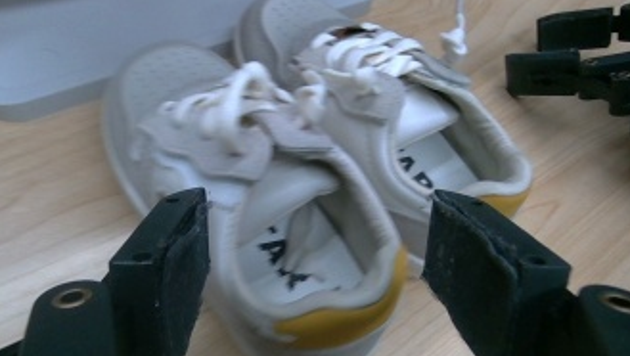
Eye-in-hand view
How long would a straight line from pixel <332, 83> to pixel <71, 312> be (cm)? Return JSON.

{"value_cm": 12.2}

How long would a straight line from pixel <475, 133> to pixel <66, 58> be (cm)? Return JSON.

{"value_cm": 19.8}

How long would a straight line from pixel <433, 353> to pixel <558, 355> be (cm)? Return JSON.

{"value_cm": 12.1}

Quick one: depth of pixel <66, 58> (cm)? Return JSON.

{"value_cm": 20.1}

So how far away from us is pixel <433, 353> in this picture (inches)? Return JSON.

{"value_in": 7.1}

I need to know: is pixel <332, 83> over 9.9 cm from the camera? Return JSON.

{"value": true}

